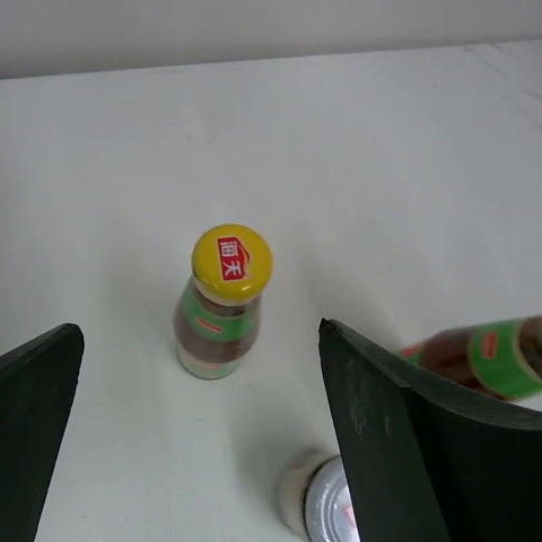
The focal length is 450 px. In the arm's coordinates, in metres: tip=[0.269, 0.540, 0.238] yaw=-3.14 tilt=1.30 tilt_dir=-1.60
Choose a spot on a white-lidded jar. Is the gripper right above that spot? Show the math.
White-lidded jar: at (315, 497)
Going straight down, the gripper lands at: (184, 411)
Offset right in the picture ~ 0.070 m
Offset up in the picture ~ -0.056 m
Picture right, in the arm's axes = (cos(yaw), sin(yaw)) = (cos(-3.14), sin(-3.14)) = (-1.000, -0.002)
Picture up, in the arm's axes = (-sin(yaw), cos(yaw)) = (0.002, -1.000)
Move = offset right * picture right + offset up * picture up = 0.070 * (-1.000, -0.002) + (-0.056) * (0.002, -1.000) = (-0.070, 0.056) m
Target = tip + move = (0.269, 0.540) + (-0.070, 0.056) = (0.199, 0.596) m
Length of the move = sqrt((-0.070)**2 + 0.056**2) = 0.090 m
Lined up (within 0.02 m)? 0.090 >= 0.02, so no
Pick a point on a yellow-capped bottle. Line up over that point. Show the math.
Yellow-capped bottle: at (217, 316)
Going straight down, the gripper lands at: (184, 411)
Offset right in the picture ~ 0.011 m
Offset up in the picture ~ 0.022 m
Picture right, in the arm's axes = (cos(yaw), sin(yaw)) = (cos(-3.14), sin(-3.14)) = (-1.000, -0.002)
Picture up, in the arm's axes = (-sin(yaw), cos(yaw)) = (0.002, -1.000)
Move = offset right * picture right + offset up * picture up = 0.011 * (-1.000, -0.002) + 0.022 * (0.002, -1.000) = (-0.011, -0.022) m
Target = tip + move = (0.269, 0.540) + (-0.011, -0.022) = (0.258, 0.518) m
Length of the move = sqrt((-0.011)**2 + (-0.022)**2) = 0.025 m
Lined up to begin with (within 0.02 m)? 0.025 >= 0.02, so no
